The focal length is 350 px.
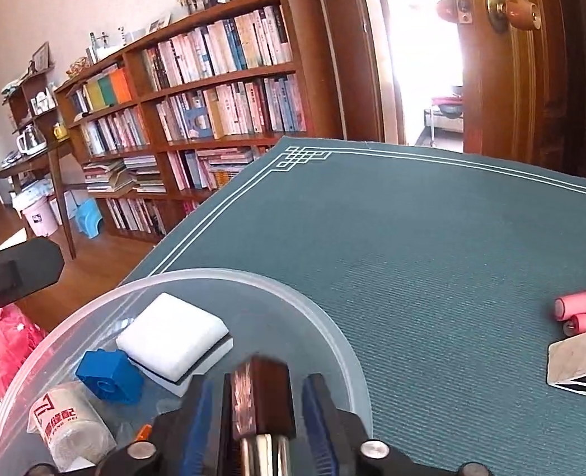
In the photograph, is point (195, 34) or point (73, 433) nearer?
point (73, 433)

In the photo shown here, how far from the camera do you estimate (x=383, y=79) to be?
114.2cm

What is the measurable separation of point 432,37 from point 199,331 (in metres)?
3.607

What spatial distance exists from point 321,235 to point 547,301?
0.195 metres

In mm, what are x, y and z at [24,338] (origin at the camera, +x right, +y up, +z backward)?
(-918, -310, -875)

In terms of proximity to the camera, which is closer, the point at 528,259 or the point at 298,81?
the point at 528,259

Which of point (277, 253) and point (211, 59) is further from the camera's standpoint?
point (211, 59)

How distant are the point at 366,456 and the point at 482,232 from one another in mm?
259

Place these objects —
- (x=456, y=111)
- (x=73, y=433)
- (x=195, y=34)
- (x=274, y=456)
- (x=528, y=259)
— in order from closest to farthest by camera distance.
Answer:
(x=274, y=456) < (x=73, y=433) < (x=528, y=259) < (x=195, y=34) < (x=456, y=111)

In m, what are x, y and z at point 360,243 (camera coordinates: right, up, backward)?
(0.056, -0.003, -0.283)

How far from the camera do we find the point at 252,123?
1.245m

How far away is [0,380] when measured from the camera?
0.783 metres

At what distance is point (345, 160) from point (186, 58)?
110.6cm

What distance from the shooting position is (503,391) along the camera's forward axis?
0.150 m

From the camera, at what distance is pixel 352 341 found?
200 mm

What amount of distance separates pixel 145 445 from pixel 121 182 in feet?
6.395

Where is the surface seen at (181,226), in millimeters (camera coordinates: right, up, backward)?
(-120, 14, -361)

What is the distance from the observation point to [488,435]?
13.2 centimetres

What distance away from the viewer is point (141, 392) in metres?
0.180

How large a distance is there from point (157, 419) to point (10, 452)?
0.522 feet

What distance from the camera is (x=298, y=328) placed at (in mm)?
179

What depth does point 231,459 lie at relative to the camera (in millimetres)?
129

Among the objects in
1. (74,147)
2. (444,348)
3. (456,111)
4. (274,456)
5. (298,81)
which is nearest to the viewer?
(274,456)
